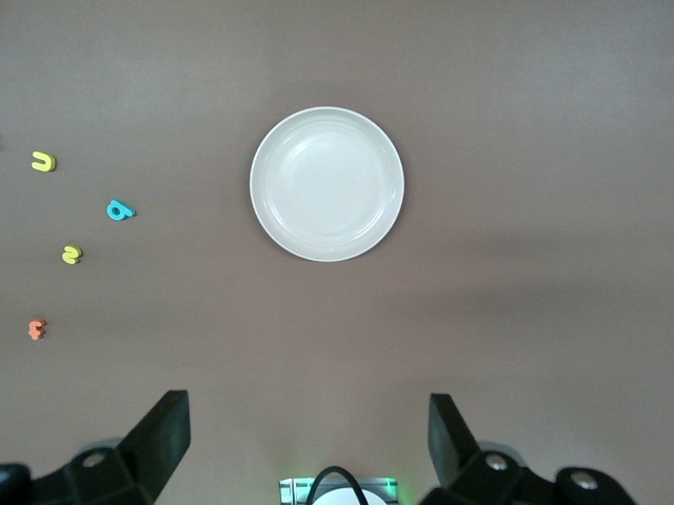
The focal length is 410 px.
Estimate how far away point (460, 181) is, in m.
0.546
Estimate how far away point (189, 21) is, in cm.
49.7
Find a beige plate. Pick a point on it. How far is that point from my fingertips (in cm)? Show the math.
Where the fingertips would meet: pixel (312, 402), depth ~ 16.4 cm
Beige plate: pixel (326, 184), depth ~ 54.5 cm
Forward = object depth - fingertip depth = 54.5 - 16.4 = 38.1 cm
Right of the fingertips ~ -0.6 cm
Down from the fingertips ~ -15.3 cm
Distance = sqrt(forward**2 + right**2 + down**2) = sqrt(38.1**2 + (-0.6)**2 + (-15.3)**2) = 41.1 cm
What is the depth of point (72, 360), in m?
0.620
